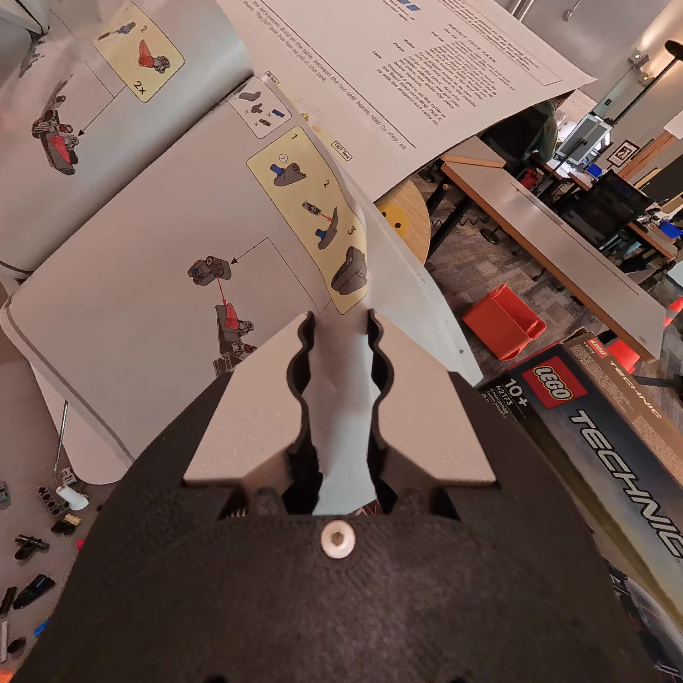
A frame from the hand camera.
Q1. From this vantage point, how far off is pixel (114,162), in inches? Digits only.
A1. 6.3

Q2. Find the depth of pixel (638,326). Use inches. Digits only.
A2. 46.9

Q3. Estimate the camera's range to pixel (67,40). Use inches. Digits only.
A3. 8.4

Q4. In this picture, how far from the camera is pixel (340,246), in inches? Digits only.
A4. 5.8

